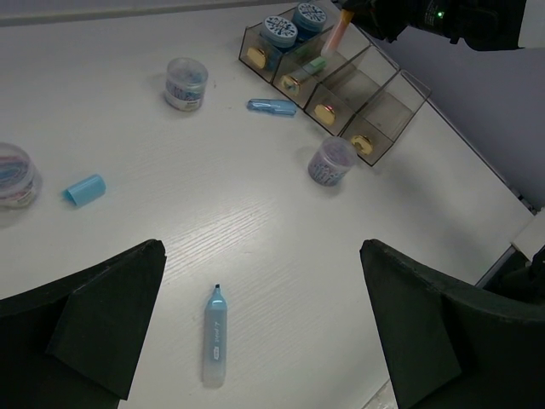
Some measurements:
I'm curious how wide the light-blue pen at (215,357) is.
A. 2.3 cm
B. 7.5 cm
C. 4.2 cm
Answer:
A. 2.3 cm
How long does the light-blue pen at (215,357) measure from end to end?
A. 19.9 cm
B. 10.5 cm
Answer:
B. 10.5 cm
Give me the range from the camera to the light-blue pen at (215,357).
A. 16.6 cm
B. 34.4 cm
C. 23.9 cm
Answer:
B. 34.4 cm
